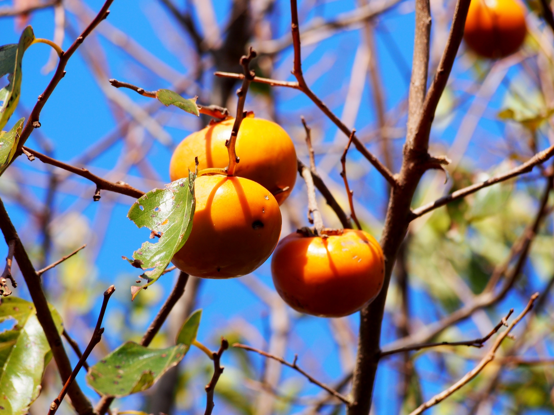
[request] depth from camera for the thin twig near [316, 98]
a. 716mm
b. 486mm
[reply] b. 486mm
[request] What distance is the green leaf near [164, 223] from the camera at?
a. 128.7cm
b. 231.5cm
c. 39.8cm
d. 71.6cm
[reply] c. 39.8cm
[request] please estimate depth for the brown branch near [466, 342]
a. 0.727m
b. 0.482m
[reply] b. 0.482m
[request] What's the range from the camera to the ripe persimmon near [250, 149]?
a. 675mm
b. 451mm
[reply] b. 451mm
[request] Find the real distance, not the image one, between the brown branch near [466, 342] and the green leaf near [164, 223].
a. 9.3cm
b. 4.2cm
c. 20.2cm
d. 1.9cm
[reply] c. 20.2cm
